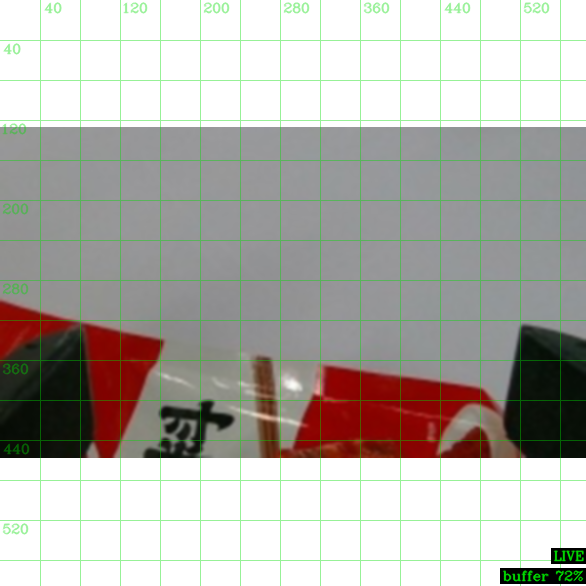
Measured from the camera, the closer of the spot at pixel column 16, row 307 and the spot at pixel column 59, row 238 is the spot at pixel column 16, row 307.
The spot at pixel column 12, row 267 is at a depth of 21.2 centimeters.
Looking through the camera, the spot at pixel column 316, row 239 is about 21.3 centimeters away.
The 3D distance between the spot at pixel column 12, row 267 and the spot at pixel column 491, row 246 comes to 20.8 centimeters.
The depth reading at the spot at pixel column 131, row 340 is 17.6 centimeters.
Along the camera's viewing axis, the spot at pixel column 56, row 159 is 26.3 centimeters out.
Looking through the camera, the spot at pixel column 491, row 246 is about 20.5 centimeters away.
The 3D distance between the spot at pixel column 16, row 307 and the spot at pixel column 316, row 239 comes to 12.6 centimeters.
